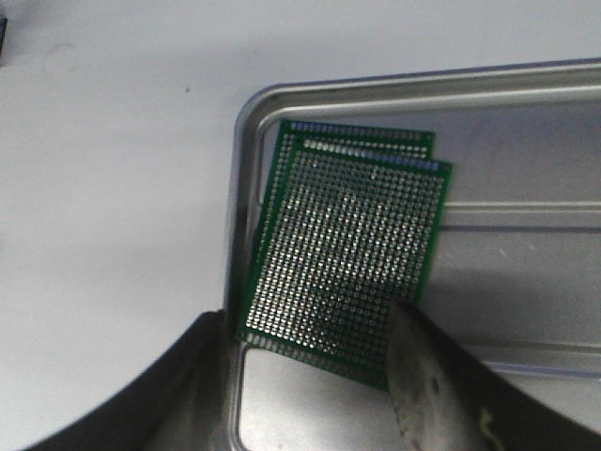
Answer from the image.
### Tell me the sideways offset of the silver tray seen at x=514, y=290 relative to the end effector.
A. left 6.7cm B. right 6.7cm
B

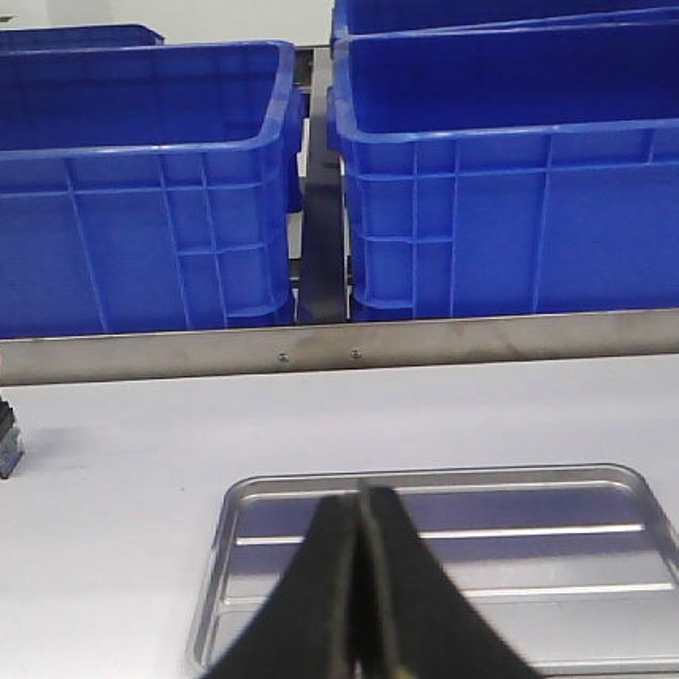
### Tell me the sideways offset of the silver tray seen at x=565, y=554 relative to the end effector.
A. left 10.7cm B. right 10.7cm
B

